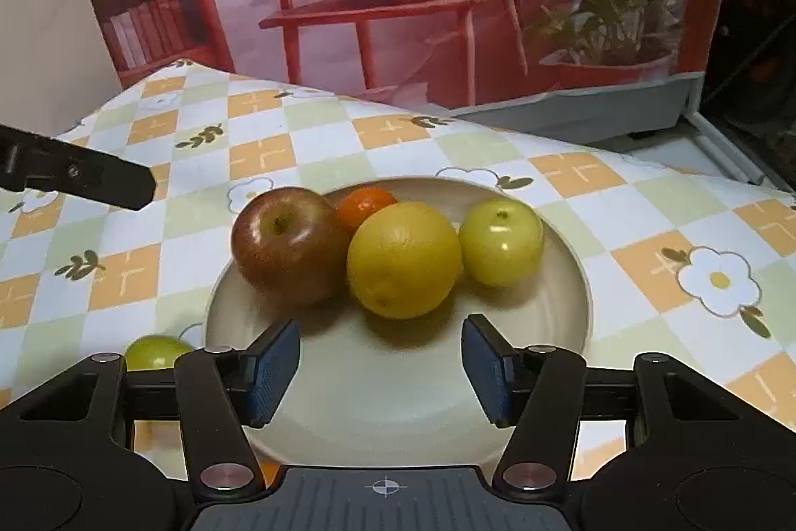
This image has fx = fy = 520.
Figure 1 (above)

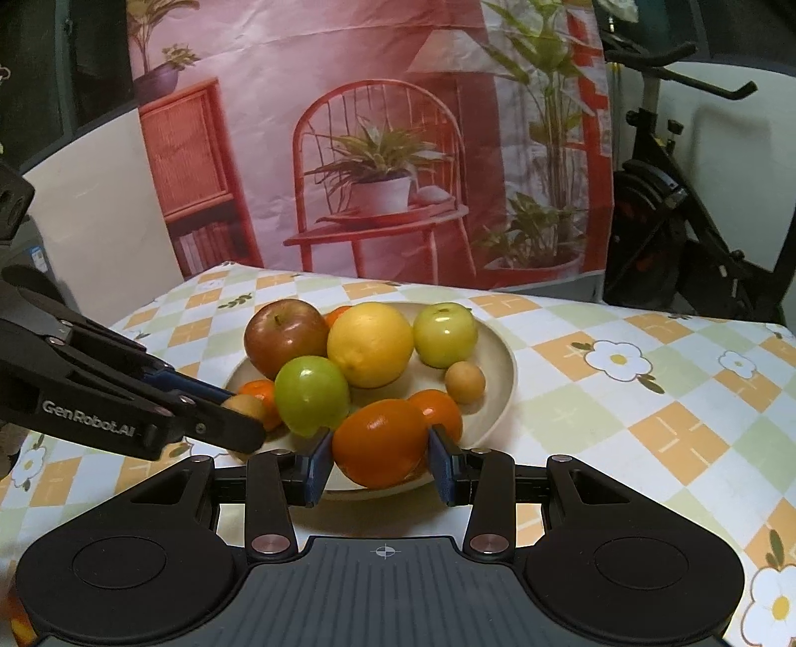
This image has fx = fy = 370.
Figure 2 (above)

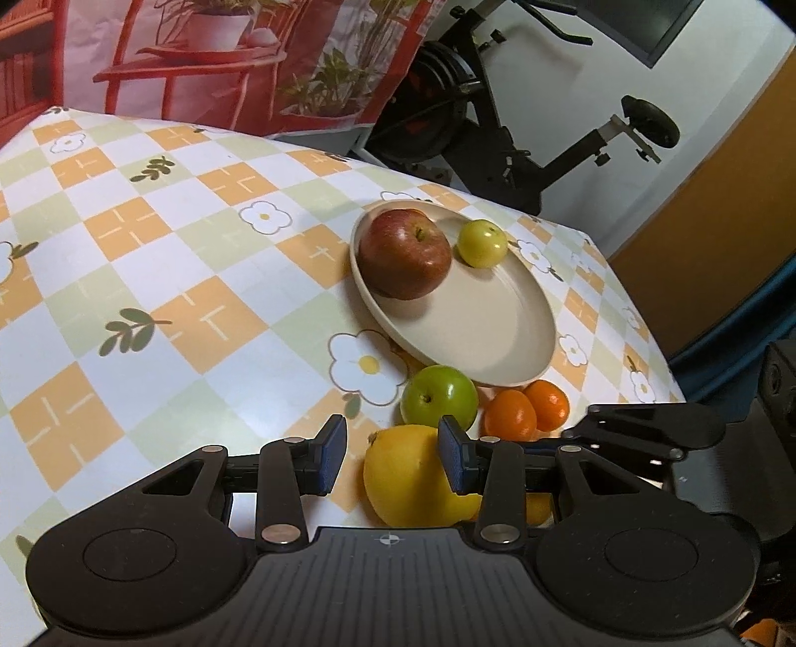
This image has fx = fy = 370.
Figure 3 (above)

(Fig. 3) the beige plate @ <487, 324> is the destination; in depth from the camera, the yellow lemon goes farther
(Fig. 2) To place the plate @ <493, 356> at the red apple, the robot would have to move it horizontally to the left in the image.
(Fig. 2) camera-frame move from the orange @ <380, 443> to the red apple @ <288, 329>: 2.4 in to the left, 1.8 in up and 4.5 in forward
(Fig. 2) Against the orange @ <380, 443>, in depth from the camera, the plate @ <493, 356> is farther.
